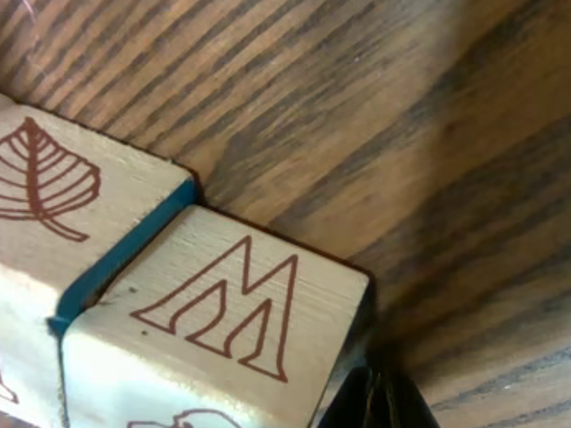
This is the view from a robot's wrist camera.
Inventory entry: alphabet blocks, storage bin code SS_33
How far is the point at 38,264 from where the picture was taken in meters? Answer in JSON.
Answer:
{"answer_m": 0.067}
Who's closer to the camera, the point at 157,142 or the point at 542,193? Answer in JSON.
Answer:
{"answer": "point at 542,193"}
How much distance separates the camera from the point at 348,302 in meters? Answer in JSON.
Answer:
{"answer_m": 0.076}
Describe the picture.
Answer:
Pale wooden blocks with reddish-brown drawings, including a leaf and an outlined letter M, sit on a dark-grained brown wood surface.
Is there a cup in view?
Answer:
No, there isn't one.
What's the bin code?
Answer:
The storage bin code is SS_33.
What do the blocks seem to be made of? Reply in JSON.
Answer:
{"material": "wood"}
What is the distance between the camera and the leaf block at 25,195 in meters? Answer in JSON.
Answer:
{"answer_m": 0.074}
